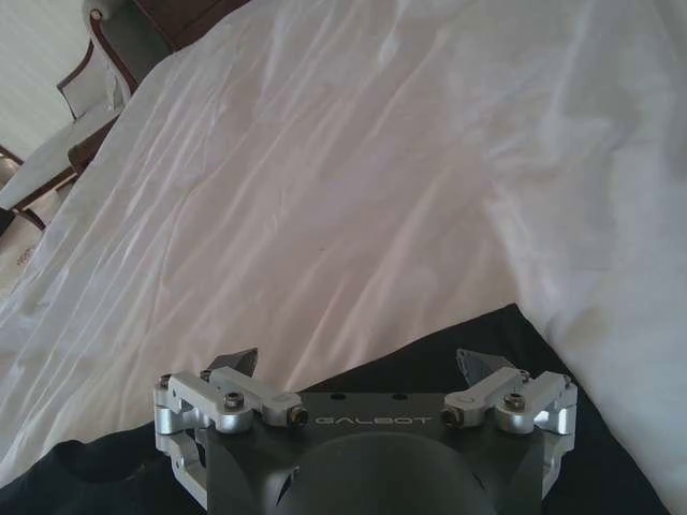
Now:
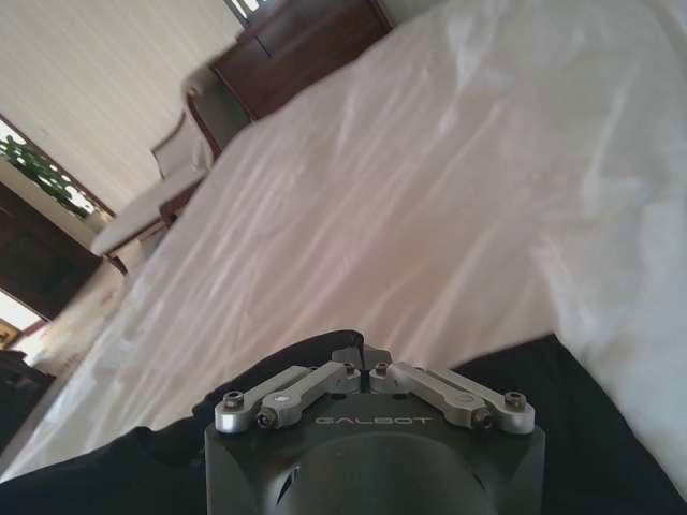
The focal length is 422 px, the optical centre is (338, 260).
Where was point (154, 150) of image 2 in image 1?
[60, 87]
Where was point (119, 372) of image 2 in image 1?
[18, 355]
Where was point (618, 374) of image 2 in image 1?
[589, 358]
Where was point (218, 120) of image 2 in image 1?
[133, 51]
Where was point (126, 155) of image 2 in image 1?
[25, 91]
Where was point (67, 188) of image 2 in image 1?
out of view
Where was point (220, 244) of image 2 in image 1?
[134, 198]
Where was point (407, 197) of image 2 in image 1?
[343, 142]
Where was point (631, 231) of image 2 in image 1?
[599, 182]
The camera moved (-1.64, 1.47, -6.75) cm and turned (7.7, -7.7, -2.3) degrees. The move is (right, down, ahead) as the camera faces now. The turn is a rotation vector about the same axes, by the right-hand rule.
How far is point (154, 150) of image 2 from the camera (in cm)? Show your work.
Match in image 1: (60, 87)
Lens distortion: small
Corrected for the turn = (60, 87) rotated by (-7.7, 7.7, 2.3) degrees = (150, 151)
Disparity in x = 150 - 154 = -4 px, too small to triangulate
Depth by eye ≈ 371.3 cm
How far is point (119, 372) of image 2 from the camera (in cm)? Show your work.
Match in image 1: (18, 355)
Lens distortion: small
Corrected for the turn = (18, 355) rotated by (-7.7, 7.7, 2.3) degrees = (86, 394)
Disparity in x = 86 - 119 = -33 px
Pixels from centre = 86 - 338 = -252 px
Depth = (focal length · move right - pixels from centre · move ahead) / disparity = (422 · (-1.64) - (-252) · (-6.75)) / (-33) = (-692.08 - 1701) / (-33) = -2393.08 / (-33) = 72.5 cm
